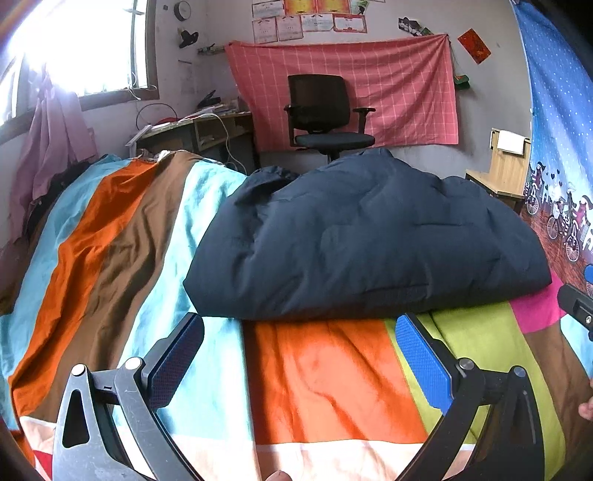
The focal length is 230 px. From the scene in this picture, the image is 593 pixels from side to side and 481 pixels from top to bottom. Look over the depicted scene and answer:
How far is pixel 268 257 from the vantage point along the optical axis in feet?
0.73

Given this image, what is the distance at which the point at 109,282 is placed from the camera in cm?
31.5

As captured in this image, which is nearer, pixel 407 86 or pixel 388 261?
pixel 388 261

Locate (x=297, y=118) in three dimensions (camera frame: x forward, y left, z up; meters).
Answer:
(1.468, -0.002, 0.952)

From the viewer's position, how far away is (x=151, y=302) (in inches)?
11.79

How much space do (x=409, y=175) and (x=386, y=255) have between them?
12.3 centimetres

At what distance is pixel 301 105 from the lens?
4.608ft

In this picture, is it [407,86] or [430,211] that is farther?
[407,86]

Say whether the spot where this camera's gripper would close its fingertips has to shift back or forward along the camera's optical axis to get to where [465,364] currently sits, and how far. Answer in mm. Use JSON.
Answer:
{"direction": "back", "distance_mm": 71}

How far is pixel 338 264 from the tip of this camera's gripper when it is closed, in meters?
0.09

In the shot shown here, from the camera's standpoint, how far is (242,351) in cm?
23.2

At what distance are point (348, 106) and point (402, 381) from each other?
178.4cm

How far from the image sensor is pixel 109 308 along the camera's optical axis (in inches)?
10.24

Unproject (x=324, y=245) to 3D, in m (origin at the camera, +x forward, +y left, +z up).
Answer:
(0.218, -0.026, 0.004)

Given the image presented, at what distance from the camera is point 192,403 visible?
18.4 centimetres

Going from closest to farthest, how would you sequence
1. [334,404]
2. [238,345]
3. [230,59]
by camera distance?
[334,404] → [238,345] → [230,59]

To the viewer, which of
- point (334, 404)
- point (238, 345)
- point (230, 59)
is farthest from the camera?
point (230, 59)

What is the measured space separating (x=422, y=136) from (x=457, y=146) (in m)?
0.41

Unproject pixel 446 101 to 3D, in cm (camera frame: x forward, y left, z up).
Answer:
(136.3, -131.4, 131.0)

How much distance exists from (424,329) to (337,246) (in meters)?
0.14

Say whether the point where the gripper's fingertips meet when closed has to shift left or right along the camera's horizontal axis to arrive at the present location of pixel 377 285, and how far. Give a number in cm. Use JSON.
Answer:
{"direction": "right", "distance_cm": 7.4}

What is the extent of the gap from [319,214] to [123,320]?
32.5 cm

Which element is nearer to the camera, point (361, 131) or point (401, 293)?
point (401, 293)

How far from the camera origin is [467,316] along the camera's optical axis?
0.22 metres

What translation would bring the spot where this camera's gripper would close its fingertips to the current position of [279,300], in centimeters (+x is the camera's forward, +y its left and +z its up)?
(8.4, 1.7, -1.5)

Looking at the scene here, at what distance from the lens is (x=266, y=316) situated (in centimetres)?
22.5

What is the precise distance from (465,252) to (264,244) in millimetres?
213
